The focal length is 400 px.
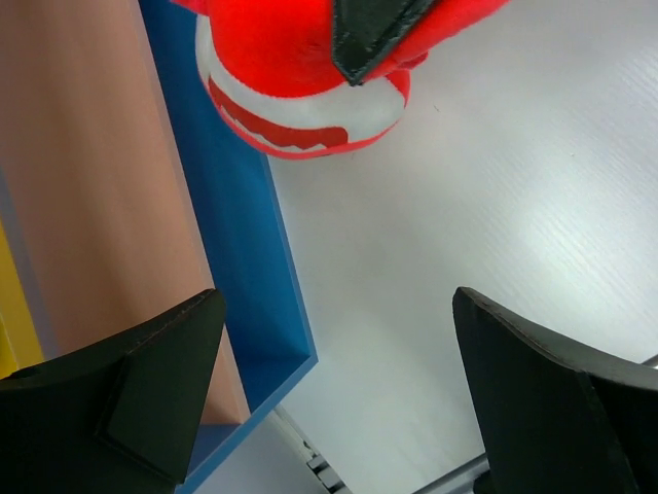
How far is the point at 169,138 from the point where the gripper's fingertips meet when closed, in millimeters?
223

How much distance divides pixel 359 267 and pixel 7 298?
0.286 meters

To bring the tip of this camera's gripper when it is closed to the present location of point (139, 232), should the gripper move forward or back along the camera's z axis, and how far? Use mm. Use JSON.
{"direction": "forward", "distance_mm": 173}

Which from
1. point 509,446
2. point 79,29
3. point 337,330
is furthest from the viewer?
point 337,330

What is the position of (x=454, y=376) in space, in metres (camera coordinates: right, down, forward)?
(0.118, 0.125, 0.390)

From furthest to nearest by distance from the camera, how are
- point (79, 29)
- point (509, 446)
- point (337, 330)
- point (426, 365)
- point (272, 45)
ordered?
point (337, 330)
point (426, 365)
point (79, 29)
point (272, 45)
point (509, 446)

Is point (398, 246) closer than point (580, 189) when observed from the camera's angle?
No

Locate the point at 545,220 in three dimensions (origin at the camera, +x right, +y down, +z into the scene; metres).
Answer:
(0.179, -0.023, 0.338)

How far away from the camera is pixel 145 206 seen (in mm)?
315

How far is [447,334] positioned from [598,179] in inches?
7.30

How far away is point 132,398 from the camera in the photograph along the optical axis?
0.085 m

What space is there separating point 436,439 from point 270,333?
207mm

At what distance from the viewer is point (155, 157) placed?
0.996 feet

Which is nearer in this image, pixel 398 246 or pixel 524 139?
pixel 524 139

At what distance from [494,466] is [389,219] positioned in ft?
0.955

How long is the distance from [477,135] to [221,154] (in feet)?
0.864

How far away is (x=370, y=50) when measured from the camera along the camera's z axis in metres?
0.131

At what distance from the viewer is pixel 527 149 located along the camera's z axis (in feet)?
1.096

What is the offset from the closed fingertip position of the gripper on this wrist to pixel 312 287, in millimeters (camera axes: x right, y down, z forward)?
(-25, 24, 285)

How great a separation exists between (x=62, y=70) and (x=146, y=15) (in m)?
0.164

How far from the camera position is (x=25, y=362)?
0.187m

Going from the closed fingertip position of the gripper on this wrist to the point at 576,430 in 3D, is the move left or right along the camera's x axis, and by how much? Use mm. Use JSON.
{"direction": "right", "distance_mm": 43}

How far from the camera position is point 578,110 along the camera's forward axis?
0.316 meters

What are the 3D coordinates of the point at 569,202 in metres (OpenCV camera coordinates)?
(0.194, -0.038, 0.329)

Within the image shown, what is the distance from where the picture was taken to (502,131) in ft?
1.112

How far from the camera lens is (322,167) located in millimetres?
406

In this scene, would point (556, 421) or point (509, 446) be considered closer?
point (556, 421)
